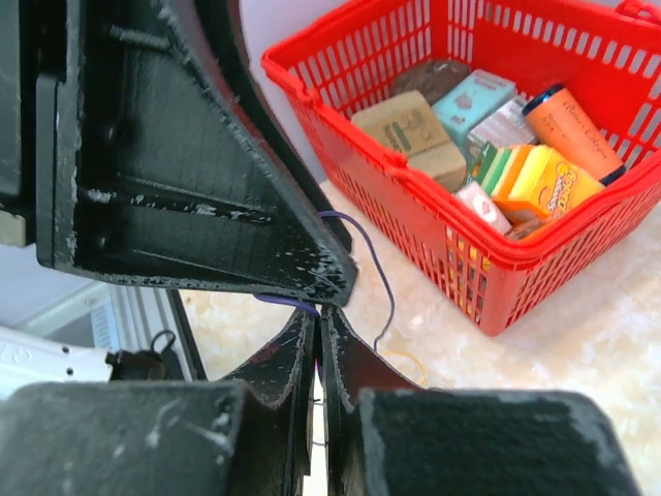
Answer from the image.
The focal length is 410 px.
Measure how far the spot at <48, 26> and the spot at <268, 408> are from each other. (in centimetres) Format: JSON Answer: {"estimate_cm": 9.7}
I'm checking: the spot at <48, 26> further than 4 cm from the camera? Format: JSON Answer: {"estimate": true}
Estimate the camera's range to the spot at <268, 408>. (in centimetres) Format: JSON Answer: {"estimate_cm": 4.0}
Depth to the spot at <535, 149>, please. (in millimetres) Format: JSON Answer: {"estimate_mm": 463}
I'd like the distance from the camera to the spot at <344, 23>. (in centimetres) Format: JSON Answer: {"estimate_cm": 55.9}
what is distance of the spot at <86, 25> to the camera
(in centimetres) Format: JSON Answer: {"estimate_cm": 8.3}
